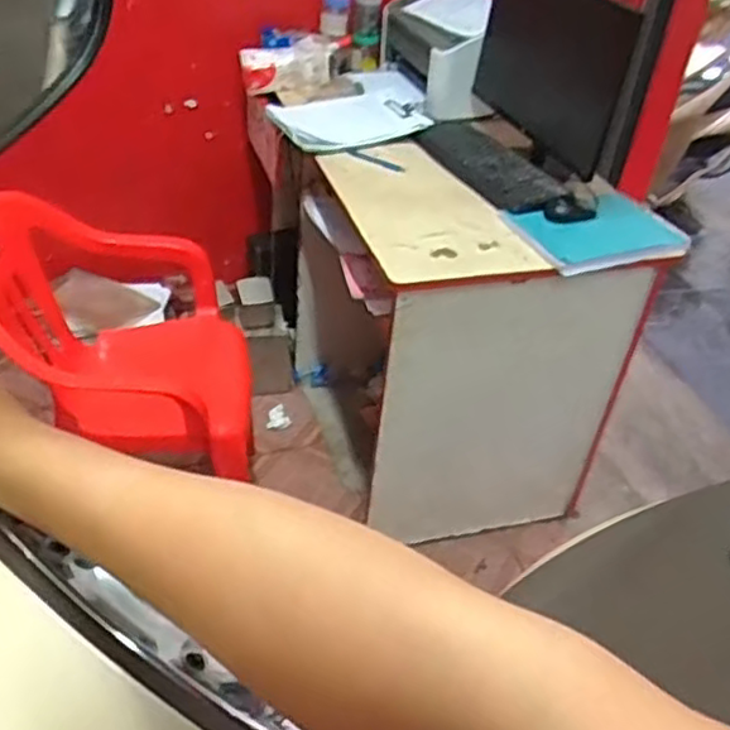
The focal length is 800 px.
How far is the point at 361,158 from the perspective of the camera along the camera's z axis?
69.26 inches

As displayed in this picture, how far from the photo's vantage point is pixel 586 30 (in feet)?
5.070

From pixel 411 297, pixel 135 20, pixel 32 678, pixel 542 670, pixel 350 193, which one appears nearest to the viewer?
pixel 542 670

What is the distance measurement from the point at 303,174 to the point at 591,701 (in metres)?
1.823

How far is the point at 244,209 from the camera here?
234.6cm

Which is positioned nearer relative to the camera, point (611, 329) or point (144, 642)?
point (144, 642)

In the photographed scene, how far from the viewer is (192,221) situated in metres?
2.361

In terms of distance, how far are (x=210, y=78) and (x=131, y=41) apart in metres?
0.220

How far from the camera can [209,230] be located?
238.3 centimetres

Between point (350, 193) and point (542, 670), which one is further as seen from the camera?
point (350, 193)

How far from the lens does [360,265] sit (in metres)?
1.642

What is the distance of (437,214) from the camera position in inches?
62.93

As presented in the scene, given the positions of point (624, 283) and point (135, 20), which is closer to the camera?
point (624, 283)

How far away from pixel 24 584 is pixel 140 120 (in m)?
2.106

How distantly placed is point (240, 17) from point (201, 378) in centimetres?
103.6

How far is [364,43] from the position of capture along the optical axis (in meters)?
2.200

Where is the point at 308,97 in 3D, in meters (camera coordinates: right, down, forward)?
(-0.145, -0.683, 2.079)

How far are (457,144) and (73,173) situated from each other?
110.9cm

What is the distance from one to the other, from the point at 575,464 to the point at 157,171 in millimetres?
1409

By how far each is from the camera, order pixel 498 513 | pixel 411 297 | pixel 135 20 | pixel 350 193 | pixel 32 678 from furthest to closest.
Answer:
pixel 135 20 > pixel 498 513 > pixel 350 193 > pixel 411 297 > pixel 32 678

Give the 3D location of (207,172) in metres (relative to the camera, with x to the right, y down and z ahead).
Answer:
(-0.450, -0.549, 2.298)

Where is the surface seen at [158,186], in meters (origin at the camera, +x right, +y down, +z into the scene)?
(-0.597, -0.515, 2.315)

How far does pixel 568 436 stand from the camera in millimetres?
1720
